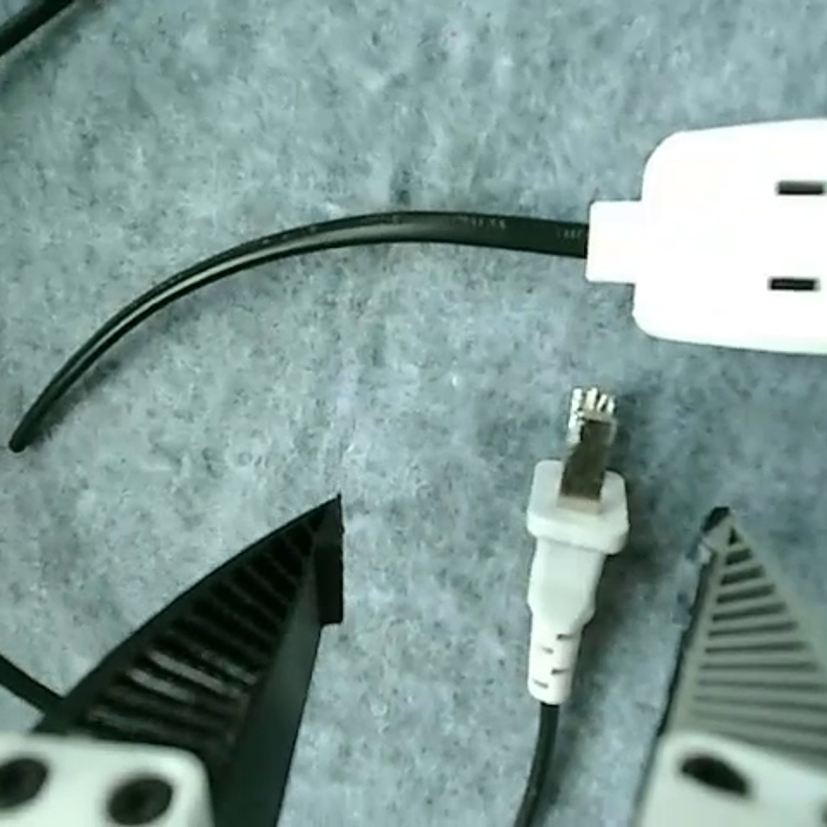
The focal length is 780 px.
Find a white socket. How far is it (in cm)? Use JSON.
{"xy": [784, 235], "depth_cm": 9.9}
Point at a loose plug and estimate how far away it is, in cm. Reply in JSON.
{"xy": [576, 534], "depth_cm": 12.8}
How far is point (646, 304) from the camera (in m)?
0.106
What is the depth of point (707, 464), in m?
0.128
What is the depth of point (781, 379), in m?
0.122
